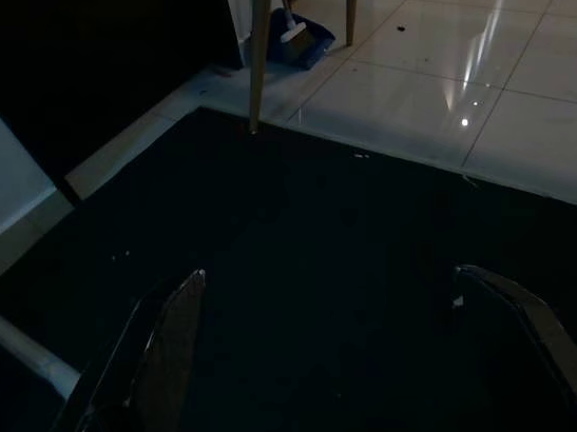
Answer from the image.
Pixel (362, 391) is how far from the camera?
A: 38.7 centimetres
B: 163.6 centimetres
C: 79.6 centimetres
C: 79.6 centimetres

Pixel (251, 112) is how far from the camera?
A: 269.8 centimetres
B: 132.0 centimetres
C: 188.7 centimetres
B: 132.0 centimetres

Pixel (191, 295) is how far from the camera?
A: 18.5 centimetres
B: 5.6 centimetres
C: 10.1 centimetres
C: 10.1 centimetres

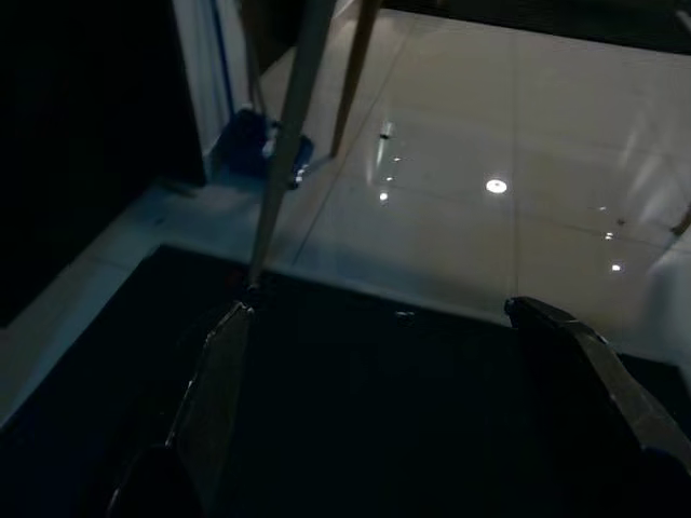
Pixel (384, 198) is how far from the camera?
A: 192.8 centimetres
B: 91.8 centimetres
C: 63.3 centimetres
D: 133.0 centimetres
D: 133.0 centimetres

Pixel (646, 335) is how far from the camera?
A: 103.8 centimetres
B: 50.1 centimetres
A: 103.8 centimetres

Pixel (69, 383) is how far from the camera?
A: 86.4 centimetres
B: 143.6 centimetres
A: 86.4 centimetres

